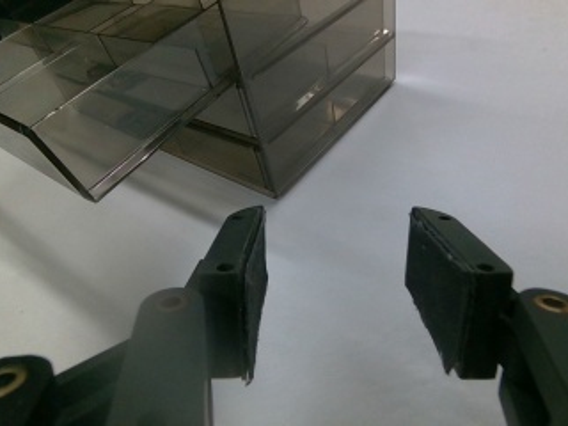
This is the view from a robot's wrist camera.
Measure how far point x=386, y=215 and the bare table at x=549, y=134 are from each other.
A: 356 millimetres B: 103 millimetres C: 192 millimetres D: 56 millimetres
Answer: B
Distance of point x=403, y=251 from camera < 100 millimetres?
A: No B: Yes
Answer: A
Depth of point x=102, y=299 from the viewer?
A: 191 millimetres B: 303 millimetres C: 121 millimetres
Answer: A
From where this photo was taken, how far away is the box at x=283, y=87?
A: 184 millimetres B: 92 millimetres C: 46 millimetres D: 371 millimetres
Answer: A
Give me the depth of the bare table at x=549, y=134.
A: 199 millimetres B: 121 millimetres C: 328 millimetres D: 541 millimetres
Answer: A
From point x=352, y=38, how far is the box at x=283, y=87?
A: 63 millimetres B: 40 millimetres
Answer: A
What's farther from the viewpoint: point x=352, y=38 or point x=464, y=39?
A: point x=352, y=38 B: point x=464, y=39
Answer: B
